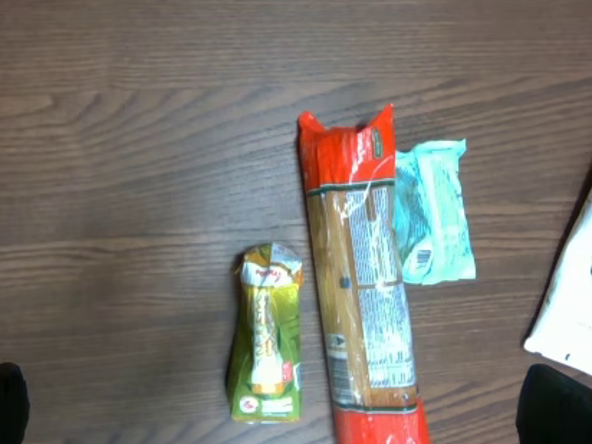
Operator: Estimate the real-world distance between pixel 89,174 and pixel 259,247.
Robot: 0.155 m
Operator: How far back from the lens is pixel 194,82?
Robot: 0.400 m
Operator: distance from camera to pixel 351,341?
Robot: 0.374 m
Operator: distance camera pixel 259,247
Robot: 0.383 m
